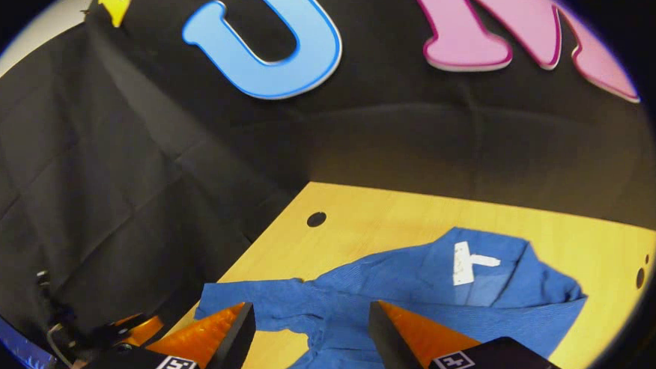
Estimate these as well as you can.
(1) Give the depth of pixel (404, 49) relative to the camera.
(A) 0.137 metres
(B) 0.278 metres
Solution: B
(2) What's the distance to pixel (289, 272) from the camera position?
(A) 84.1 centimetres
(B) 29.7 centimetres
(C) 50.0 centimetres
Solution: C
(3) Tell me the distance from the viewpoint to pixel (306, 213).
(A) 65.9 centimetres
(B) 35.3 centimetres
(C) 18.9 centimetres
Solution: A
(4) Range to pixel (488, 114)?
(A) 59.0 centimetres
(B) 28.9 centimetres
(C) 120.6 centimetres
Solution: B
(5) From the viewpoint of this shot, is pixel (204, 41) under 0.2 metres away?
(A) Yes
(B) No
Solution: B
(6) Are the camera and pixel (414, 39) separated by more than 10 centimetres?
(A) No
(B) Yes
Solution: B
